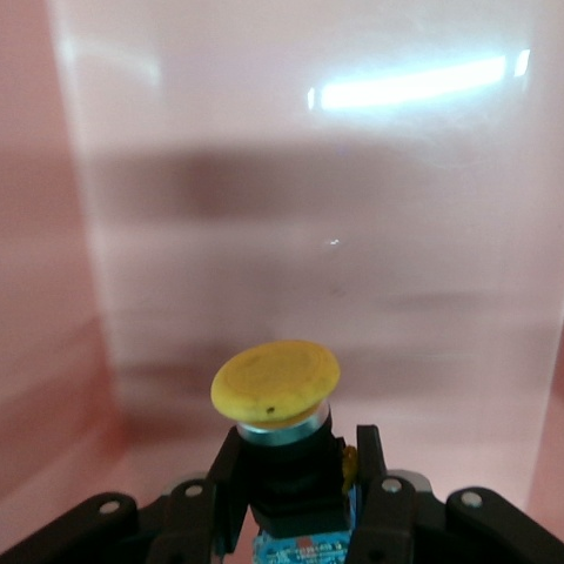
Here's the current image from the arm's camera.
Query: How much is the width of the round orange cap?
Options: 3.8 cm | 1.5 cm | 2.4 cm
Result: 3.8 cm
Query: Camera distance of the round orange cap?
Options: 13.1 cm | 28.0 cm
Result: 13.1 cm
